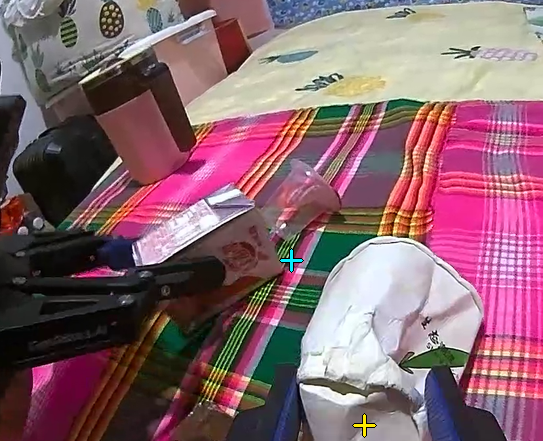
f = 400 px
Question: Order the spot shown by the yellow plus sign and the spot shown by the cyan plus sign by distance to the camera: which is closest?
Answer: the spot shown by the yellow plus sign

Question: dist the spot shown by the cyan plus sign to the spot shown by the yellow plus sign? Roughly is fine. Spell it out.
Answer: fifteen centimetres

